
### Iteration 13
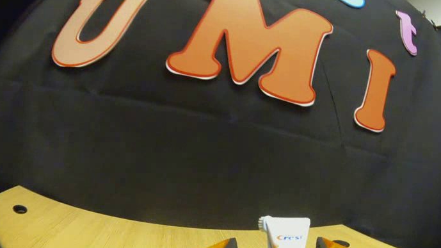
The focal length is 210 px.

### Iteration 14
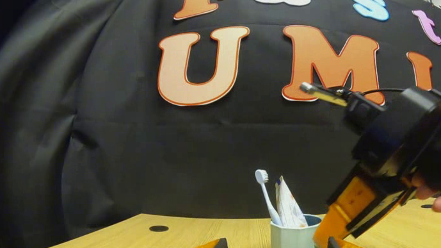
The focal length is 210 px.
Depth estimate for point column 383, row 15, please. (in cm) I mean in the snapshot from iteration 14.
Point column 383, row 15 has a depth from the camera of 58.4 cm.

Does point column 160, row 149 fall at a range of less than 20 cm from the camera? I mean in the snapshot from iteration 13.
no

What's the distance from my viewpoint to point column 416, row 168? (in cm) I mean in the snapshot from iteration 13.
The range from the camera to point column 416, row 168 is 57.2 cm.

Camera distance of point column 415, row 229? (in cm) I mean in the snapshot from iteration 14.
In camera coordinates, point column 415, row 229 has a depth of 28.1 cm.

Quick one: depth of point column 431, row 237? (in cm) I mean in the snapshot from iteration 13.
The scene depth at point column 431, row 237 is 48.7 cm.

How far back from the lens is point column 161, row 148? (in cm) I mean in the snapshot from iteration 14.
Point column 161, row 148 lies at roughly 68.8 cm from the camera.

